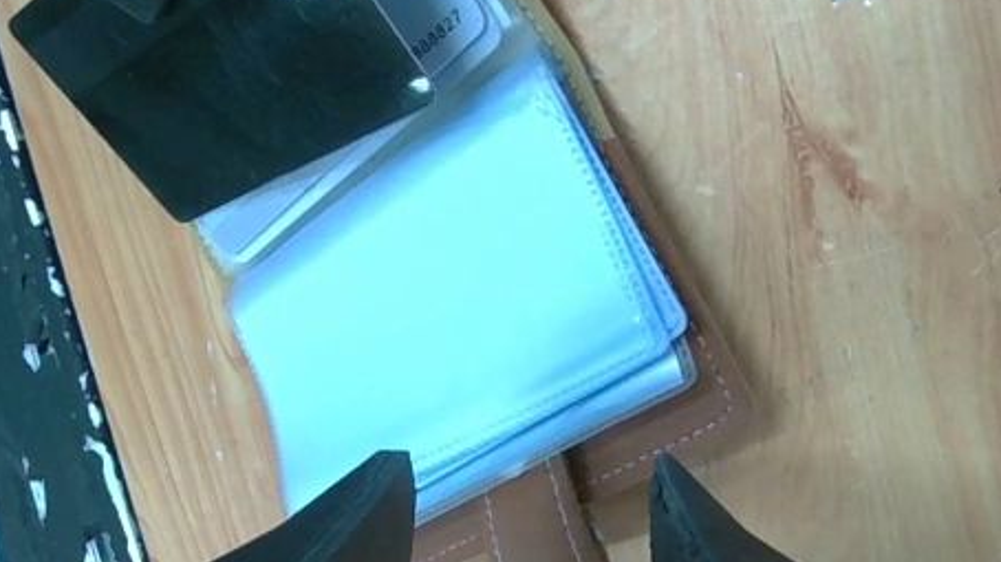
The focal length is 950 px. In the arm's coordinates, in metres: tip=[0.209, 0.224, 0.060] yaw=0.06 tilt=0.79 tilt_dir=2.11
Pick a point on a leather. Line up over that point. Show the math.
Leather: pixel (539, 543)
Going straight down, the gripper lands at: (585, 435)
Error right in the picture ~ -0.009 m
Error up in the picture ~ -0.022 m
Picture right, in the arm's axes = (cos(yaw), sin(yaw)) = (cos(0.06), sin(0.06)) = (0.998, 0.060)
Picture up, in the arm's axes = (-sin(yaw), cos(yaw)) = (-0.060, 0.998)
Move = error right * picture right + error up * picture up = -0.009 * (0.998, 0.060) + (-0.022) * (-0.060, 0.998) = (-0.008, -0.022) m
Goal = tip + move = (0.209, 0.224) + (-0.008, -0.022) = (0.201, 0.202) m
Distance to move = sqrt((-0.008)**2 + (-0.022)**2) = 0.023 m
Lined up before moving (within 0.02 m)? 0.023 >= 0.02, so no
